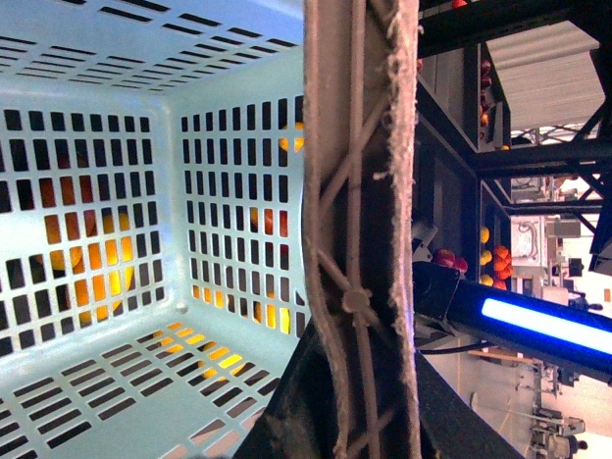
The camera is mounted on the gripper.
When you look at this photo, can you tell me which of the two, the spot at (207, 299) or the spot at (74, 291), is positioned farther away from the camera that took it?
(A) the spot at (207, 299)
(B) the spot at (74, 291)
A
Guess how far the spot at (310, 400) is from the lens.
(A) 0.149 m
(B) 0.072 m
B
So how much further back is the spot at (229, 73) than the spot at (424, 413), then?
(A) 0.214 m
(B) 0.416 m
A
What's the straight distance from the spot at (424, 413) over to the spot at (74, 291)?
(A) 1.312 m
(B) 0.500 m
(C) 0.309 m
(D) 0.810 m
C
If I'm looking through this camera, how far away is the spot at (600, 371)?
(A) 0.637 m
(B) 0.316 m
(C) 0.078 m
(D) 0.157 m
B
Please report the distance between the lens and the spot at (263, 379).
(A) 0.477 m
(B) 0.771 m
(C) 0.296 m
C
